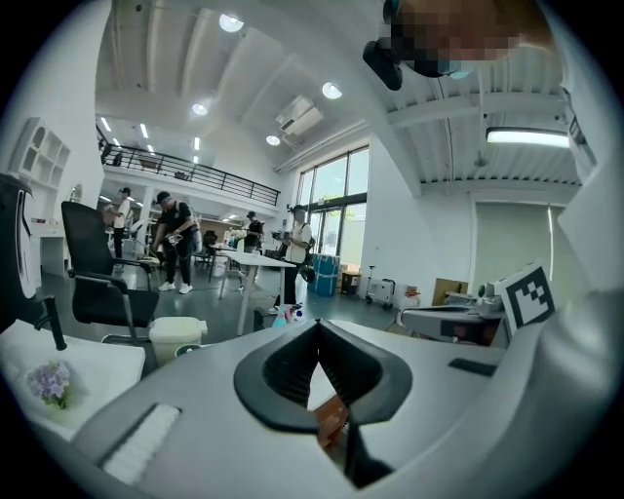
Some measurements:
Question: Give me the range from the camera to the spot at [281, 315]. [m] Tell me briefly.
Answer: Maybe 0.6 m.

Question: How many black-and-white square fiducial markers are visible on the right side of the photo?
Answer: One marker

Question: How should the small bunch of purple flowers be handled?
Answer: Gently, with a light grip

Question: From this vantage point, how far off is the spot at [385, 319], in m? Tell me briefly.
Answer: It's roughly 2.1 m from the lens.

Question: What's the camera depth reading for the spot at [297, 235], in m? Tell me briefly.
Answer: Its depth is about 2.0 m.

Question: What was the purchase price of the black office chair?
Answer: The price of the chair cannot be determined from the photo.

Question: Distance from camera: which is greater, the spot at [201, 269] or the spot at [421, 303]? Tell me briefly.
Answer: Looks like the spot at [201, 269].

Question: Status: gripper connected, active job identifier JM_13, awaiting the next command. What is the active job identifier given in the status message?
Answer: JM_13

